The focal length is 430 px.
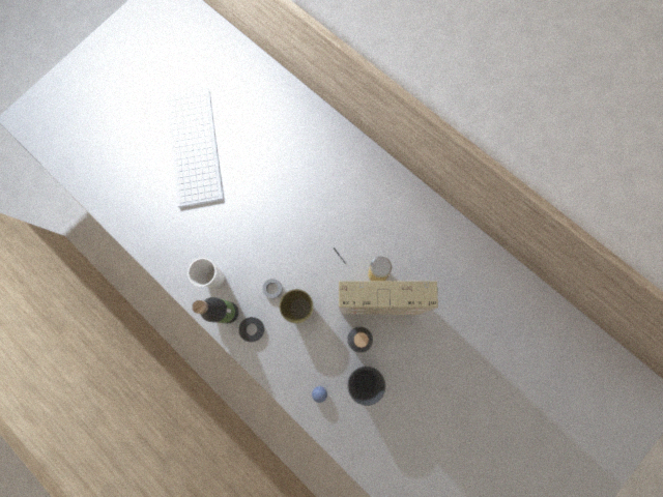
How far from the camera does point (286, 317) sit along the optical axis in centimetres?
108.6

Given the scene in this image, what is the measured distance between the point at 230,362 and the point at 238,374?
0.06 meters

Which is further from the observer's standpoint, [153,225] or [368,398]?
[153,225]

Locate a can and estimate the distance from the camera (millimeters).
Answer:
(379, 269), 1040 millimeters

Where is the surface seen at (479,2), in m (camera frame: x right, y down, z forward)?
(0.716, -1.194, 2.094)

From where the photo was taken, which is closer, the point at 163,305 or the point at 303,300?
the point at 303,300

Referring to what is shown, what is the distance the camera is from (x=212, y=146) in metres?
1.25

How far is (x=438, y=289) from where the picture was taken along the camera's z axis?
1157mm

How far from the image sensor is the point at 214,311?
100.1cm

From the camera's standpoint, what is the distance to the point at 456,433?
3.555 ft

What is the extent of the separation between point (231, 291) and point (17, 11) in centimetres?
213.5

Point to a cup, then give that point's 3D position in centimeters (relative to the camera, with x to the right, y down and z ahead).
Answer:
[295, 305], at (-9.6, 15.5, 116.1)

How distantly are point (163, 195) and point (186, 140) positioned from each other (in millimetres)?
175

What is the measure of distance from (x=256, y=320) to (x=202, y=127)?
586 mm

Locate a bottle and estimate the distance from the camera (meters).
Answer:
(359, 340), 0.914 meters

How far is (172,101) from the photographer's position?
1286mm

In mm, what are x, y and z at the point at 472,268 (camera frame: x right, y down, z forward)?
(382, 55, 1165)

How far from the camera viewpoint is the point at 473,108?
78.12 inches

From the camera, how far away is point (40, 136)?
4.268 ft

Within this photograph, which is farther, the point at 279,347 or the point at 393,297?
the point at 279,347
